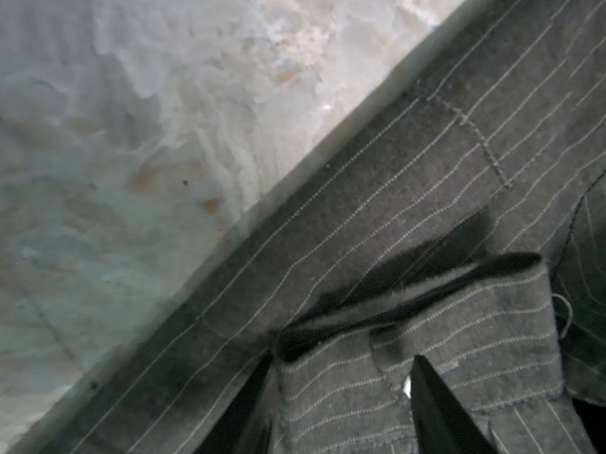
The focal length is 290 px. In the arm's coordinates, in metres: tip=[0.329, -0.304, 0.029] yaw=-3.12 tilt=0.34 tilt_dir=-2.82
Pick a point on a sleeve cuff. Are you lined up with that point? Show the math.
Sleeve cuff: pixel (453, 330)
Going straight down, the gripper lands at: (338, 357)
Error right in the image ≈ 0.039 m
Error up in the image ≈ 0.006 m
Image right, in the arm's axes = (cos(yaw), sin(yaw)) = (cos(-3.12), sin(-3.12)) = (-1.000, -0.022)
Image up, in the arm's axes = (-sin(yaw), cos(yaw)) = (0.022, -1.000)
Move = error right × image right + error up × image up = 0.039 × (-1.000, -0.022) + 0.006 × (0.022, -1.000) = (-0.039, -0.007) m
Goal = tip + move = (0.329, -0.304) + (-0.039, -0.007) = (0.290, -0.311) m
Distance to move = √((-0.039)² + (-0.007)²) = 0.040 m
Lined up (within 0.02 m)? 0.040 ≥ 0.02, so no
